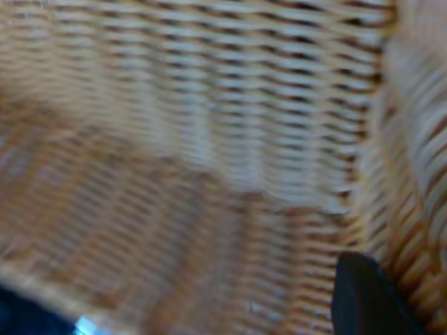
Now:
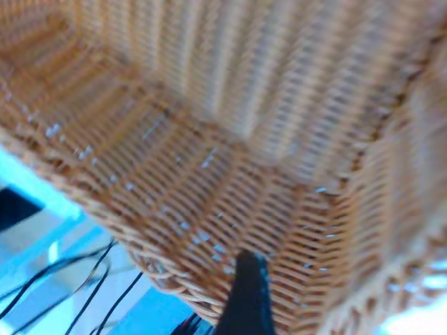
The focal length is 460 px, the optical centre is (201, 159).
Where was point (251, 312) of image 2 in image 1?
on the gripper
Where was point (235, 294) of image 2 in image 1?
on the gripper
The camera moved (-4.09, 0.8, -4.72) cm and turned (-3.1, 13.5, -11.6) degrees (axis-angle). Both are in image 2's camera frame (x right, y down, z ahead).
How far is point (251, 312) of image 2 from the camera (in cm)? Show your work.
Match in image 1: it moves with the camera, so can't triangulate
Estimated depth ≈ 9.4 cm
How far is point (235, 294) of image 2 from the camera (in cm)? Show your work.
Match in image 1: it moves with the camera, so can't triangulate
Estimated depth ≈ 9.9 cm
